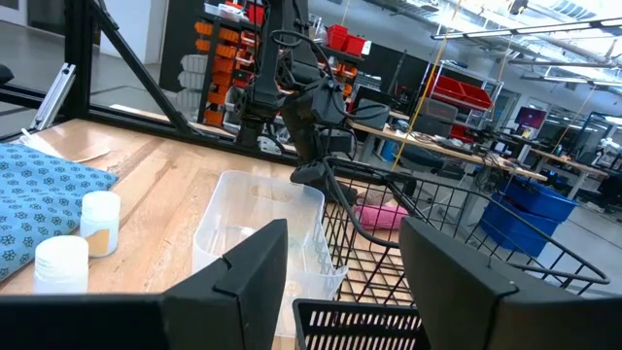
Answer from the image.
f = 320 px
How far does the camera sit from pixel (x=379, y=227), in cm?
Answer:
58.5
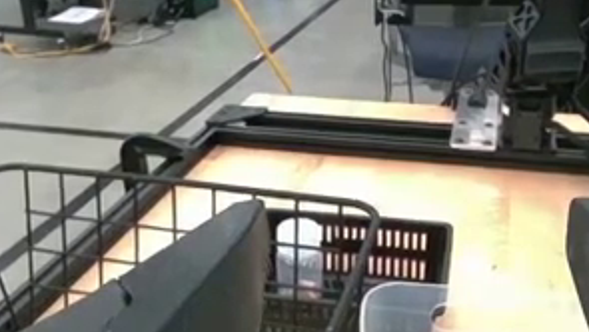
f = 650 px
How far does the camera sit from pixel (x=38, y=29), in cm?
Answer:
432.9
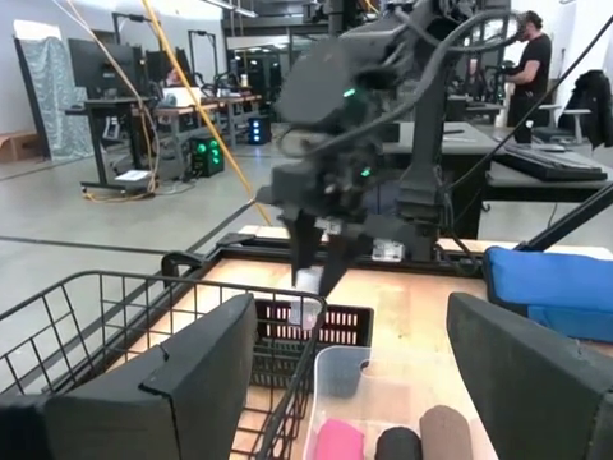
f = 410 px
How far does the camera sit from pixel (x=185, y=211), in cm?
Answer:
367.5
